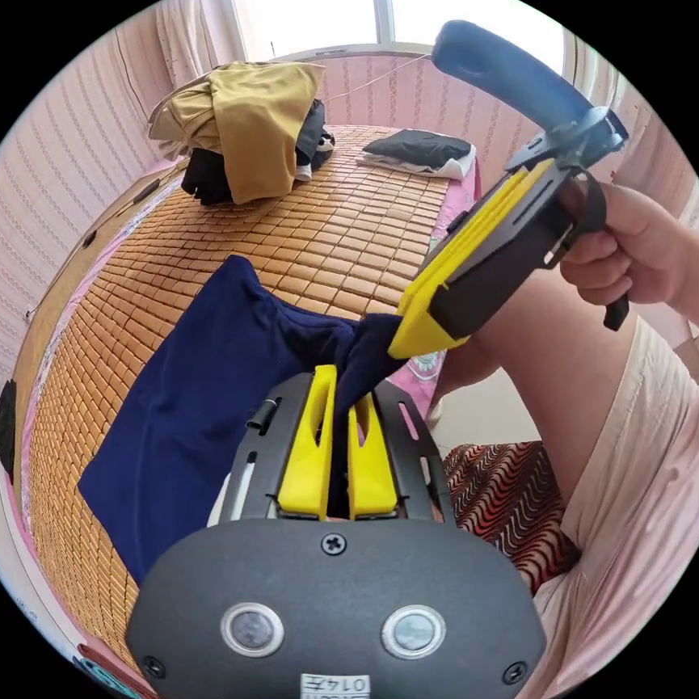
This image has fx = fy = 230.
pixel (169, 465) vs pixel (286, 414) farther - pixel (169, 465)
pixel (142, 371) range from camera - 23 centimeters
pixel (229, 216) depth beyond pixel (239, 354) - 15 centimeters
range to pixel (294, 366) - 23 centimeters
spatial distance pixel (195, 510) to pixel (239, 354) - 18 centimeters
pixel (195, 510) depth estimate - 17 centimeters
